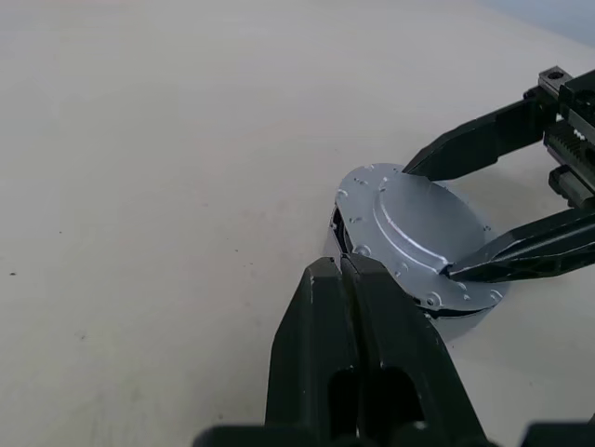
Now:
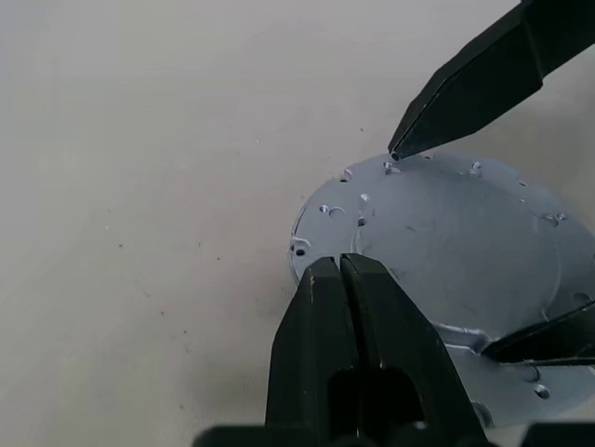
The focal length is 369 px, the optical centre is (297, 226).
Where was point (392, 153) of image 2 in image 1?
[407, 172]
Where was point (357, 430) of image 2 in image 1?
on the gripper
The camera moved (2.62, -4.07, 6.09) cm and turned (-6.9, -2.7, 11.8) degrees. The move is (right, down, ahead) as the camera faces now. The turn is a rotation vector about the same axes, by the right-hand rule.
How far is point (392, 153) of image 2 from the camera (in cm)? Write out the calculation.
Same point in image 1: (407, 172)
Lens distortion: small
Without the rotation = (407, 172) rotated by (6.9, 2.7, -11.8) degrees = (411, 100)
Shift in y = 100 - 153 = -53 px
Pixels from centre = 100 - 226 = -126 px
Depth = (focal length · move down - pixels from centre · move ahead) / shift = (369 · (-4.07) - (-126) · 6.09) / (-53) = (-1501.83 - (-767.34)) / (-53) = -734.49 / (-53) = 13.9 cm
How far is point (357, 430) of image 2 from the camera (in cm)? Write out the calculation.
Same point in image 1: it moves with the camera, so can't triangulate
Depth by eye ≈ 6.2 cm
